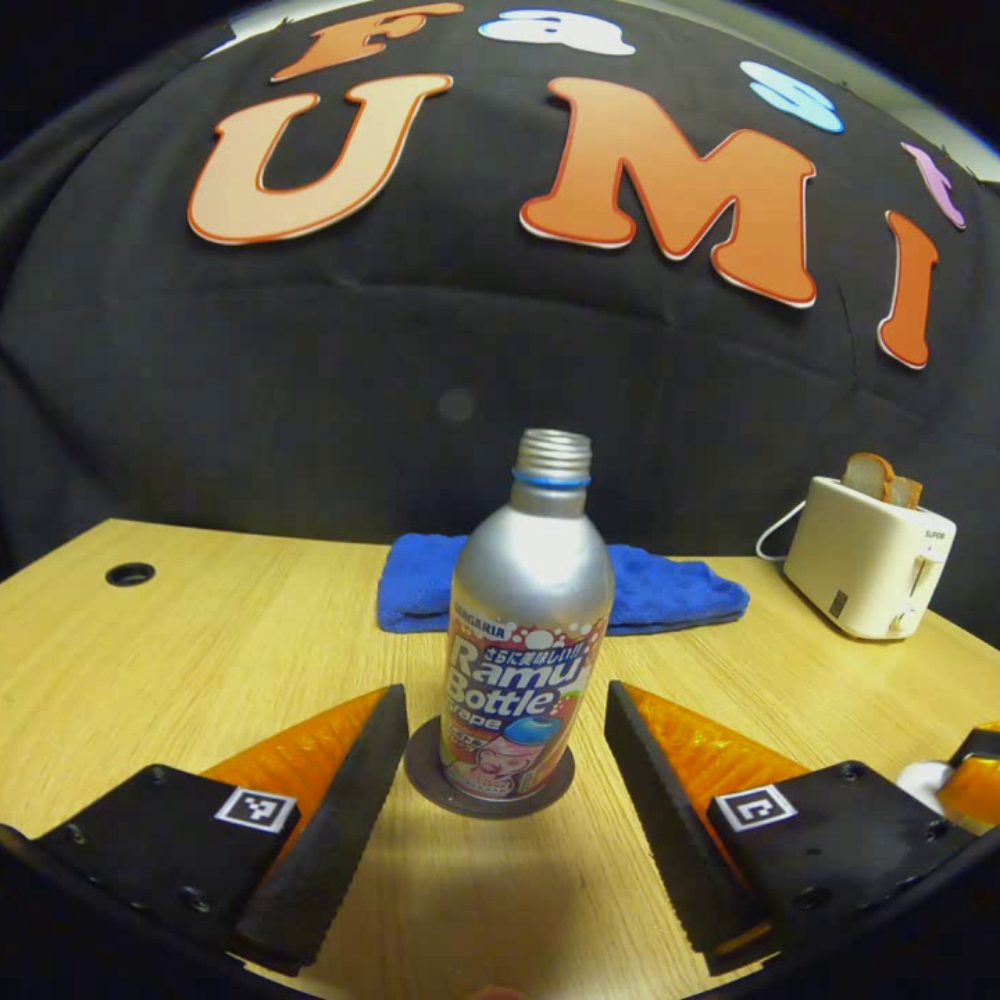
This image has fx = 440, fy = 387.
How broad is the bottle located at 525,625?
Best guess: 0.06 metres.

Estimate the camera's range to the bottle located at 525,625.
Looks like 0.15 metres.

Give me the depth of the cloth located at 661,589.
About 0.40 metres.

